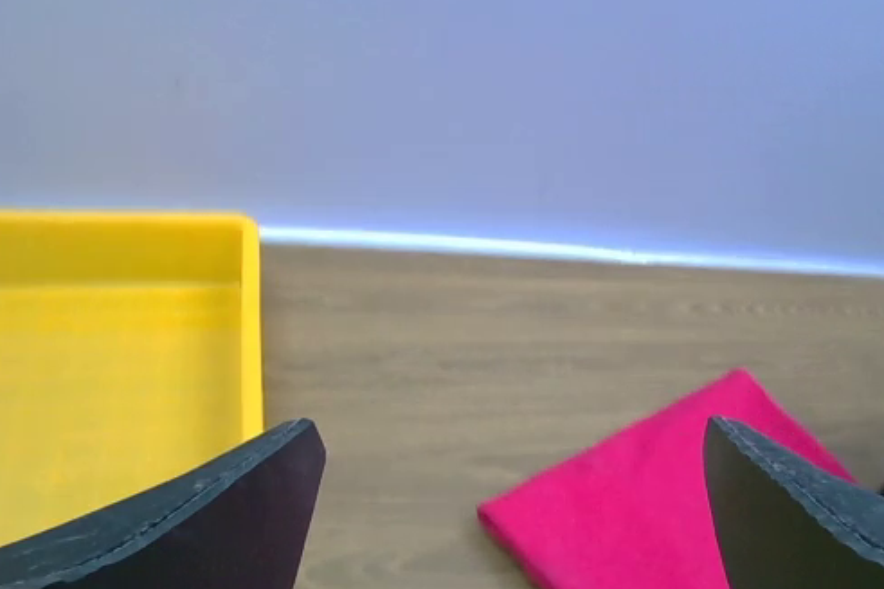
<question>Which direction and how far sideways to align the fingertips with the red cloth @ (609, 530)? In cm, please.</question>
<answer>right 5.2 cm</answer>
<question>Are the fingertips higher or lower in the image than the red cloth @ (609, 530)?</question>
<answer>higher</answer>
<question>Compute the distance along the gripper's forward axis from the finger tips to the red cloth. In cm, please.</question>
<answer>12.2 cm</answer>
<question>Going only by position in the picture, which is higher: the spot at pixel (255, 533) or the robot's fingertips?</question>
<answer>the robot's fingertips</answer>
